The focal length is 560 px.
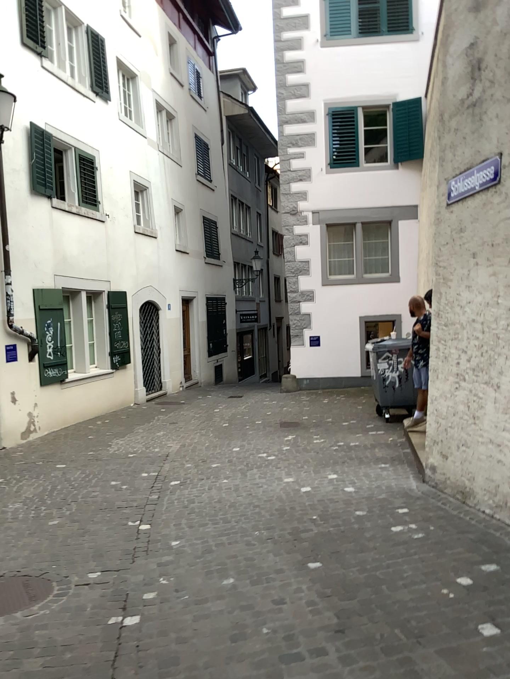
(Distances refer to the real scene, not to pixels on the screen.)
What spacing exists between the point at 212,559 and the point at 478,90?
4.13 meters

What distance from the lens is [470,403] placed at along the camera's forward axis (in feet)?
14.8

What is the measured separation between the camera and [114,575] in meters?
3.75

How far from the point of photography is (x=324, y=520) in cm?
464

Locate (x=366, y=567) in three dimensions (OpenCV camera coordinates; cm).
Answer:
(71, 149, 357)

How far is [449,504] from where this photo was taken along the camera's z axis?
4777 millimetres

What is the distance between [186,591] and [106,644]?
0.66 meters

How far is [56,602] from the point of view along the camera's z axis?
132 inches

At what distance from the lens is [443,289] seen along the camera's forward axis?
4.85m

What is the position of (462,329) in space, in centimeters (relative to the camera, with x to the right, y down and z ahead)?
(172, -3, 466)

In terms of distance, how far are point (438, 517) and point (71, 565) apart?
2797 millimetres

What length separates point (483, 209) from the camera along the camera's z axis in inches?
173

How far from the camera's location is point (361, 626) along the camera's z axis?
282 centimetres

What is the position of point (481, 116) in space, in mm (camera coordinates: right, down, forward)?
(1797, -1708, 4465)

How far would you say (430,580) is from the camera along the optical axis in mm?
3305
